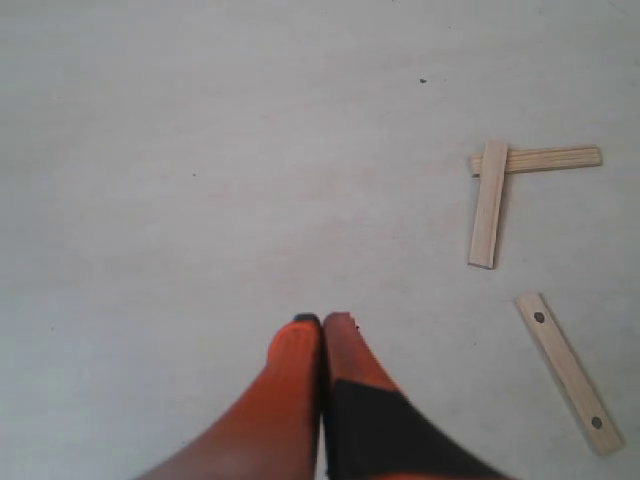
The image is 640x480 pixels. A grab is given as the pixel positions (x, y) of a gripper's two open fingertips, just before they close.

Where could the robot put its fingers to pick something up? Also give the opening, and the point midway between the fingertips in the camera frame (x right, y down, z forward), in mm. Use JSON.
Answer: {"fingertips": [[464, 182], [512, 192]], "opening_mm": 39, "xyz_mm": [140, -25, 408]}

